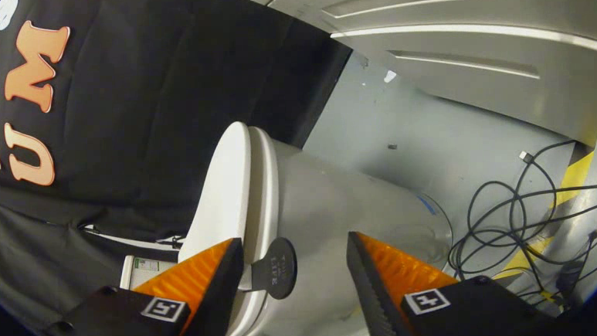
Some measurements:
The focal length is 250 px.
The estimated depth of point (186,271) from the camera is 4.2 inches.
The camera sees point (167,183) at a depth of 47.2 inches.
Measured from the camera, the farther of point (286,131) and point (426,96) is point (286,131).
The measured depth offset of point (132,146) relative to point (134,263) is 19.2 inches.
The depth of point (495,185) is 15.5 inches.
